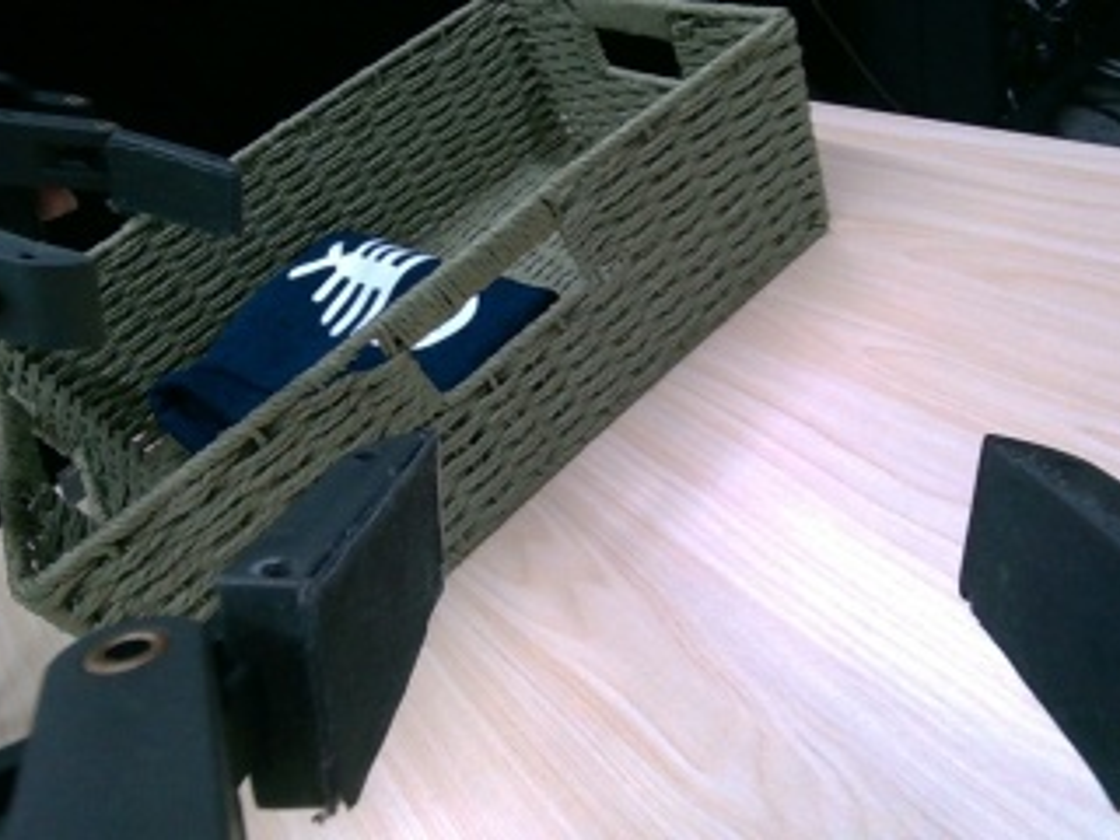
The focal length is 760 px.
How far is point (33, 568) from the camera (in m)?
0.26
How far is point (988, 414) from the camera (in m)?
0.31
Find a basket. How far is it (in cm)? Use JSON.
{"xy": [586, 176], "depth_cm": 31.3}
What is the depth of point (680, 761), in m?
0.26
